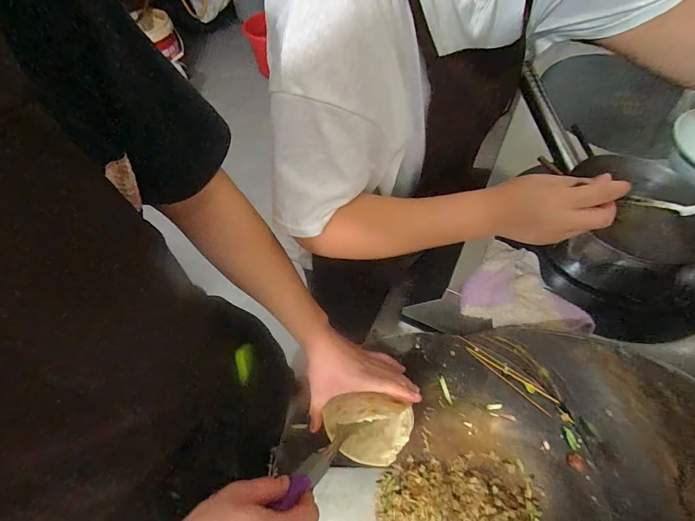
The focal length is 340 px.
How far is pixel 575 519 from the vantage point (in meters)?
0.418

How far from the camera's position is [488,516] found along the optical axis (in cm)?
41.0

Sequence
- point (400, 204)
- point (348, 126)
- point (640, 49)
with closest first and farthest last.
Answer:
1. point (348, 126)
2. point (400, 204)
3. point (640, 49)

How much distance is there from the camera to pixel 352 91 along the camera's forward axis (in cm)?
29.9

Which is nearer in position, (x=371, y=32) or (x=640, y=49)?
(x=371, y=32)

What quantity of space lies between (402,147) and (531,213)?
0.150 metres

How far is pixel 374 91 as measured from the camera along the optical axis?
1.025 ft

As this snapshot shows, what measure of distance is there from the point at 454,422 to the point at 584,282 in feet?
0.869

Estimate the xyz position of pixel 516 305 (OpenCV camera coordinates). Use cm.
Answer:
(22.3, 5.9, 45.3)

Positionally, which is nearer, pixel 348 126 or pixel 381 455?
pixel 348 126

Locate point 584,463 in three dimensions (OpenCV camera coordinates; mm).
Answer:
(306, 262, 444)

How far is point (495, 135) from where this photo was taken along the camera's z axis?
68.5 centimetres

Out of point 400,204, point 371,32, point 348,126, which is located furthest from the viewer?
point 400,204

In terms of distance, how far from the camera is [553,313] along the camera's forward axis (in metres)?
0.448

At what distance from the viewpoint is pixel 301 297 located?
1.433 ft

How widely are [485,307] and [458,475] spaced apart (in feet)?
0.728

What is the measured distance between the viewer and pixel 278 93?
1.024ft

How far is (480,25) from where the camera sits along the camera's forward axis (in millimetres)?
366

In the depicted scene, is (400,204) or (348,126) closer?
(348,126)

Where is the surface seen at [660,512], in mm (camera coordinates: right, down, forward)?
(368, 297, 406)

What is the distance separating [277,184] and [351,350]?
236 mm

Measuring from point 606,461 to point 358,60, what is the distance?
555mm

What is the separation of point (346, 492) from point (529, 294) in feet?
1.150
